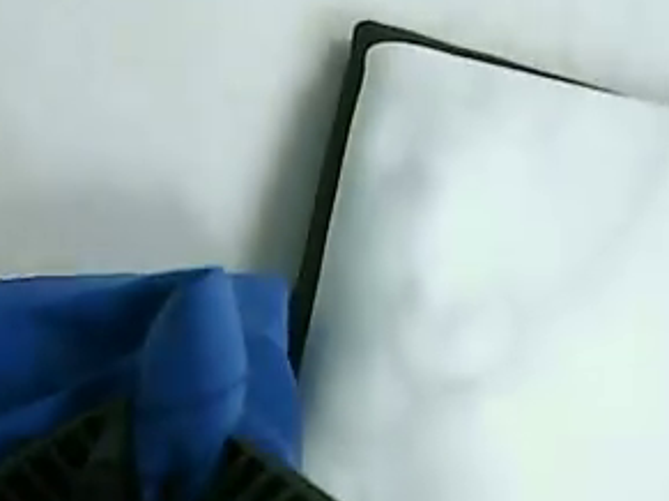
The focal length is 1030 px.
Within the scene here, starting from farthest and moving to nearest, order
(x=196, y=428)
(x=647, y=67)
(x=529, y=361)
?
1. (x=647, y=67)
2. (x=529, y=361)
3. (x=196, y=428)

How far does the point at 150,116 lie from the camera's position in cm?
22.0

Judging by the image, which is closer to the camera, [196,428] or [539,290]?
[196,428]

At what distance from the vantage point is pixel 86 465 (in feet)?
0.39

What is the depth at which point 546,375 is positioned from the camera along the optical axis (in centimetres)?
19.6

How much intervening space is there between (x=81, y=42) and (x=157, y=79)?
0.02 meters

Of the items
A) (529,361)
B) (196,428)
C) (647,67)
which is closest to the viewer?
(196,428)

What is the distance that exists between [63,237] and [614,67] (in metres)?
0.13

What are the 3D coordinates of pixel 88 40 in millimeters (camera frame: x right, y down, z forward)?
(-52, -45, 217)

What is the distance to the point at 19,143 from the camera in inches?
8.40

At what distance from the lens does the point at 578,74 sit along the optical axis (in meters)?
0.24

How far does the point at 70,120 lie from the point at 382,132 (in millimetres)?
66

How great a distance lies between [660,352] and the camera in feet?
0.67

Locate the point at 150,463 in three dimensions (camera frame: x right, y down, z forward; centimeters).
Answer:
(-2.3, 2.7, 12.9)

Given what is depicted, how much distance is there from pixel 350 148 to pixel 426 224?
22mm

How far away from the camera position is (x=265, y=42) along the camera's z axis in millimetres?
226

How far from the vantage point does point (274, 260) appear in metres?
0.22

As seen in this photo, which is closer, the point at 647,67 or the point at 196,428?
the point at 196,428

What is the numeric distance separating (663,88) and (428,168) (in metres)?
0.07

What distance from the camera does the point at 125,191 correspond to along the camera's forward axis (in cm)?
21.8

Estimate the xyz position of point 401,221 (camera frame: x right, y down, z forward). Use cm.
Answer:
(1.2, -0.5, 19.7)

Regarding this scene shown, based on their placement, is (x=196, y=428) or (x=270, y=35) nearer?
(x=196, y=428)
